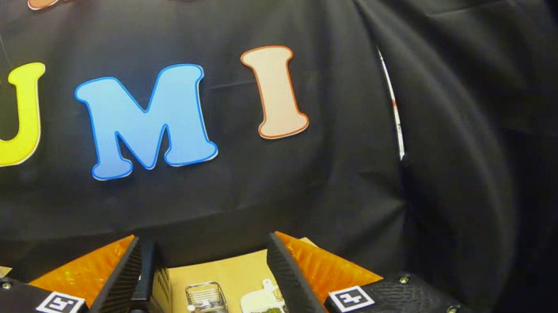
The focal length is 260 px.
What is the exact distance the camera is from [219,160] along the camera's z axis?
0.663 m

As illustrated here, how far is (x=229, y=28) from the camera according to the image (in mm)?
638

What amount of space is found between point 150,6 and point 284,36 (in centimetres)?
41.9

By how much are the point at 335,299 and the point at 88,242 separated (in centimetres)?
72.1

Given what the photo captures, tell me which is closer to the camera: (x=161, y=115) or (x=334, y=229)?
(x=161, y=115)

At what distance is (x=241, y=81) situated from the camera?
2.198 feet

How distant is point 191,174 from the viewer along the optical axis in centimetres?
63.4

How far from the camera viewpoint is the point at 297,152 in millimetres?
759

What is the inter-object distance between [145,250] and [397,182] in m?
0.801

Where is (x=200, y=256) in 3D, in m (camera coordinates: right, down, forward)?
(-0.205, 0.336, 0.662)

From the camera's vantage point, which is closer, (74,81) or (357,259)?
(74,81)

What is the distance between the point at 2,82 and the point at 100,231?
575mm

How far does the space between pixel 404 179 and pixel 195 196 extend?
2.272ft

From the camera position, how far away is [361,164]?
81.3 centimetres

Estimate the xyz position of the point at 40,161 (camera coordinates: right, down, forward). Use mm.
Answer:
(-603, 34, 439)

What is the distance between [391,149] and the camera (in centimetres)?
82.9

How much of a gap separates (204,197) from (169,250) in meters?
0.206

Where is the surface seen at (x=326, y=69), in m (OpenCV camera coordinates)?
(0.168, -0.306, 0.772)

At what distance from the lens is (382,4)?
2.209ft

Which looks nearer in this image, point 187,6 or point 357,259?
point 187,6

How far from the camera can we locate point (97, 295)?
68 mm
